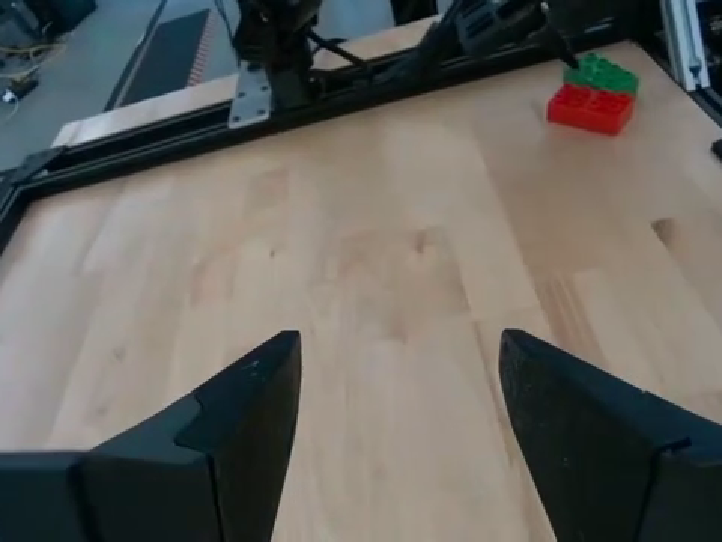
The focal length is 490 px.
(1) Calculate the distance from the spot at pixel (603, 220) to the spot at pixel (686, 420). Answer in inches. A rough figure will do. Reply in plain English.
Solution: A straight line from the spot at pixel (603, 220) to the spot at pixel (686, 420) would be 13 in long.
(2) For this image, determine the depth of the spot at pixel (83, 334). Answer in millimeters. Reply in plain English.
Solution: From where the picture was taken, the spot at pixel (83, 334) is about 430 mm away.
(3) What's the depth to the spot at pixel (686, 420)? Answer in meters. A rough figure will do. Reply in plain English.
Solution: The spot at pixel (686, 420) is at a depth of 0.07 m.
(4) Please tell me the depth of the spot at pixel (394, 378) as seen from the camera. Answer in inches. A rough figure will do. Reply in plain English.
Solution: Measured from the camera, the spot at pixel (394, 378) is 13 in away.
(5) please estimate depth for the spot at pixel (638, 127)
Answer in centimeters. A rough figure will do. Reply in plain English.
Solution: The spot at pixel (638, 127) is at a depth of 42 cm.
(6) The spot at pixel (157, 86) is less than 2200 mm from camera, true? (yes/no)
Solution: No
